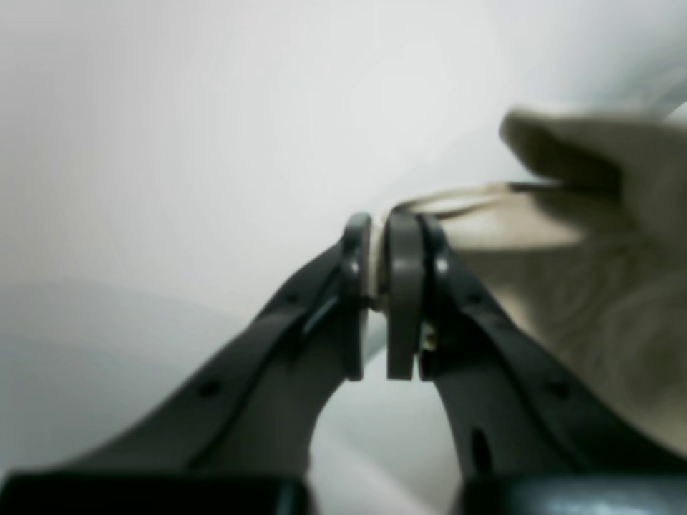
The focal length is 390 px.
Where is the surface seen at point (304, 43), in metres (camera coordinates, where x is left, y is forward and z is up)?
(0.046, 0.493, 0.266)

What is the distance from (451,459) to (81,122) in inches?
22.15

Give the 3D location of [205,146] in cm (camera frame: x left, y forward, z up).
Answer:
(17.2, 51.7, 14.1)

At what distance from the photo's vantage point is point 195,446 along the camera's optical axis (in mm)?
54

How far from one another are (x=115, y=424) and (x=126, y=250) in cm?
30.8

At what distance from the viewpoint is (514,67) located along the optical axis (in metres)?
0.53

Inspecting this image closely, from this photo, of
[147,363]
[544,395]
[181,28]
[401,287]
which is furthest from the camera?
[147,363]

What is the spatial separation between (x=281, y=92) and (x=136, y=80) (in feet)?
0.54

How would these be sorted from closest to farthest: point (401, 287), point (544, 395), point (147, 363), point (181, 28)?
point (544, 395), point (401, 287), point (181, 28), point (147, 363)

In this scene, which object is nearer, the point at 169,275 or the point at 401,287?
the point at 401,287

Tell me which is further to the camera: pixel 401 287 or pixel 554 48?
pixel 554 48

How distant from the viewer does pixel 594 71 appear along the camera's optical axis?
525mm

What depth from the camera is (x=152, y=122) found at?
50.0cm

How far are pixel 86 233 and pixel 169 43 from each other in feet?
0.85

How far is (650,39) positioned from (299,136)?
1.704 ft

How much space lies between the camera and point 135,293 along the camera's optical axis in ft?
1.91

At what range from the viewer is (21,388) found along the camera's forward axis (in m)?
0.62

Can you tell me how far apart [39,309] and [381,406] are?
485 mm

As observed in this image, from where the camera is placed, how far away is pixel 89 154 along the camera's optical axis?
0.50 meters

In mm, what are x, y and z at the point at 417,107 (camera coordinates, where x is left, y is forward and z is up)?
(-104, 532, 208)

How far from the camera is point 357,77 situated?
1.679 feet

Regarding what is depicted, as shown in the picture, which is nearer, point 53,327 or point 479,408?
point 479,408

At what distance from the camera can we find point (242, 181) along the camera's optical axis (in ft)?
1.76
